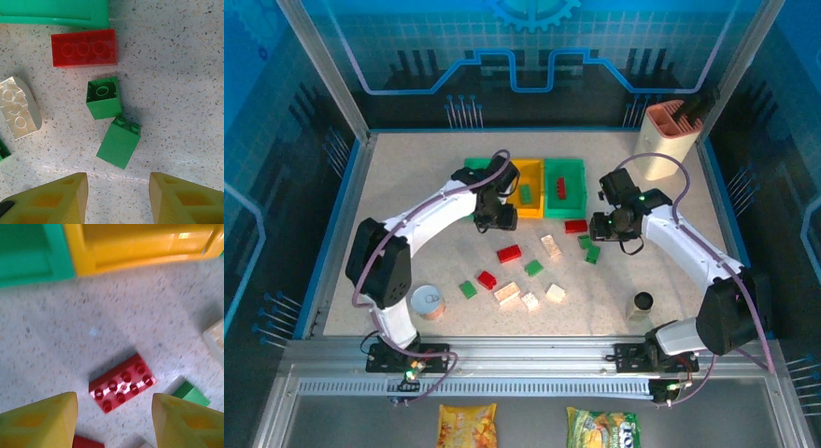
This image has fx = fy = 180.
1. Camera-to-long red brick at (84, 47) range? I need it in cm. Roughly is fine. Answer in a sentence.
The camera sees the long red brick at (84, 47) at a depth of 18 centimetres.
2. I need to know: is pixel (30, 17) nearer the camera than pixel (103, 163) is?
yes
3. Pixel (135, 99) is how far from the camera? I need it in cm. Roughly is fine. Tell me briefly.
Pixel (135, 99) is at a depth of 20 centimetres.
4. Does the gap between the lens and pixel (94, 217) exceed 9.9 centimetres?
yes
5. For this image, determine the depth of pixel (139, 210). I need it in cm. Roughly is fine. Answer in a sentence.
The distance between the camera and pixel (139, 210) comes out to 22 centimetres.
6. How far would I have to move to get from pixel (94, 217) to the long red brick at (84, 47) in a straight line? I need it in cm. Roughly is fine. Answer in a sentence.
Between pixel (94, 217) and the long red brick at (84, 47), the distance is 20 centimetres.
